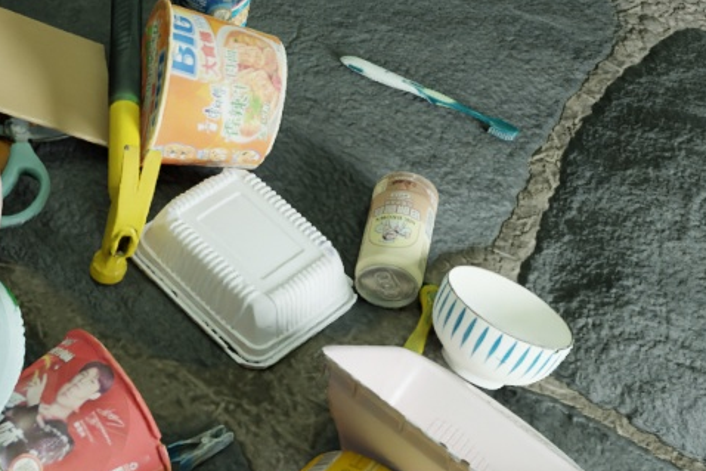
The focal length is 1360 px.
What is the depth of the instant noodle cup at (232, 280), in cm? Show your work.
Edge pixels: (175, 197), (317, 334)
True size ≈ 16.7 cm
Size in pixels = √((317 - 175)² + (334 - 197)²) = 197 px
Distance from the camera = focal length · true size / size in pixels = 1360 · 16.7 / 197 = 115.3 cm
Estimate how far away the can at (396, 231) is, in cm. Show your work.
Edge pixels: (414, 173), (382, 307)
True size ≈ 12.1 cm
Size in pixels = √((414 - 382)² + (307 - 173)²) = 138 px
Distance from the camera = focal length · true size / size in pixels = 1360 · 12.1 / 138 = 119.2 cm
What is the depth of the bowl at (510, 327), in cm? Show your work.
Edge pixels: (434, 331), (571, 331)
True size ≈ 11.3 cm
Size in pixels = 571 - 434 = 137 px
Distance from the camera = focal length · true size / size in pixels = 1360 · 11.3 / 137 = 112.2 cm
